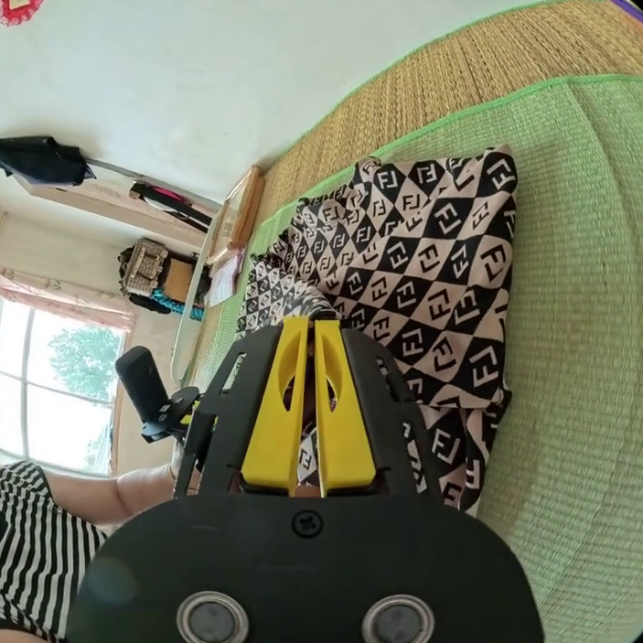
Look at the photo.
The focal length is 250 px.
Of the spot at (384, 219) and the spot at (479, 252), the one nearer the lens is the spot at (479, 252).
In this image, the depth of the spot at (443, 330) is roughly 243 mm.
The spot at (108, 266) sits 2497 mm from the camera.
